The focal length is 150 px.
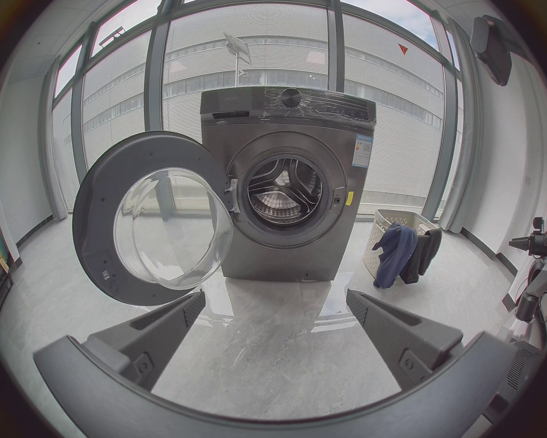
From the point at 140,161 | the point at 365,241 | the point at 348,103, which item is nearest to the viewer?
the point at 140,161

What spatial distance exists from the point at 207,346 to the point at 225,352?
0.244 feet

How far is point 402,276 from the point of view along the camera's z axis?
0.656m

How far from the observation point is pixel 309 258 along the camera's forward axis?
67.2 cm

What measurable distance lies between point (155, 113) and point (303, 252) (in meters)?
1.560

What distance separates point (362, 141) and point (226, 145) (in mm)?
461

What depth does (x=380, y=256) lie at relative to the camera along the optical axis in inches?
26.82

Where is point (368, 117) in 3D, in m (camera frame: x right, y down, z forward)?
(0.314, -0.332, 0.386)

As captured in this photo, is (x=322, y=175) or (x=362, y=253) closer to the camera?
(x=322, y=175)

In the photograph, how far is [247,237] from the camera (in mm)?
626

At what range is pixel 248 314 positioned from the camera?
60.0 centimetres

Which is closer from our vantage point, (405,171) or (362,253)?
(362,253)

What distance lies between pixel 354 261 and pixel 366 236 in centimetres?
38.9

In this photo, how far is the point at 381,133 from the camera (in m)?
1.079

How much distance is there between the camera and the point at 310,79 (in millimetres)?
881

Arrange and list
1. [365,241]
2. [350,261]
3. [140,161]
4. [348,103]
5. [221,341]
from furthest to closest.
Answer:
[365,241] > [350,261] > [221,341] > [348,103] > [140,161]

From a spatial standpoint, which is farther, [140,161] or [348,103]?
[348,103]

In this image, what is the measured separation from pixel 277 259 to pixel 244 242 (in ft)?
0.558

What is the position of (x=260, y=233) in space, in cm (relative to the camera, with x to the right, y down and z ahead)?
(-5.4, 6.0, 62.1)

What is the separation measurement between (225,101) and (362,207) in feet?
5.009

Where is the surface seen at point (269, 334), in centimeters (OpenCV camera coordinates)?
(-1.7, 46.6, 52.0)

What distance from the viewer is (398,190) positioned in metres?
1.342

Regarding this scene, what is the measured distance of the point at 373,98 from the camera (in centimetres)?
93.2
